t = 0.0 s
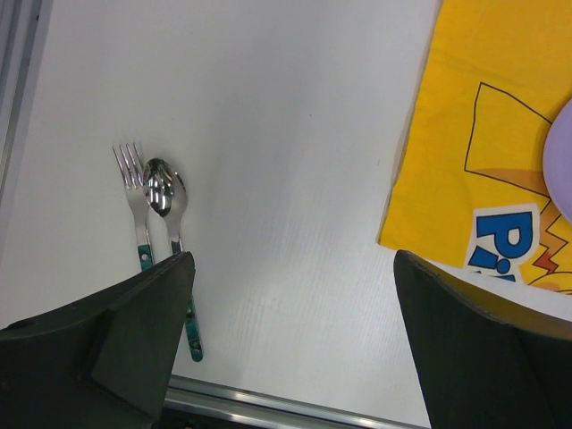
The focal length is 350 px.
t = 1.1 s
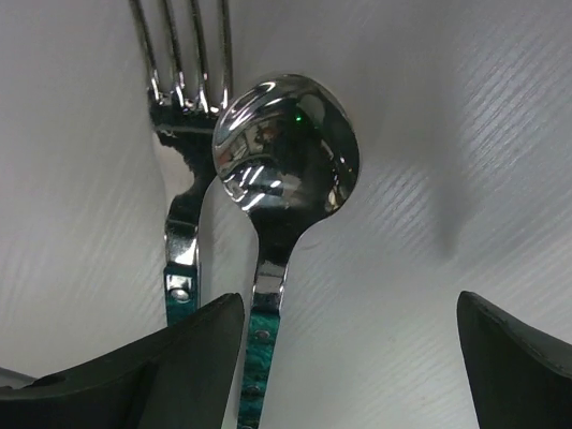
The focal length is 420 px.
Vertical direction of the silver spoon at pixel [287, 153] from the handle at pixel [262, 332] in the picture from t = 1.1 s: up
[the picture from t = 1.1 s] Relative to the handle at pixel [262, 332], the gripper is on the right.
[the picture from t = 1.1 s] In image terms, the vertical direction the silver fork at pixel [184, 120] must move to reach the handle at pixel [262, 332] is down.
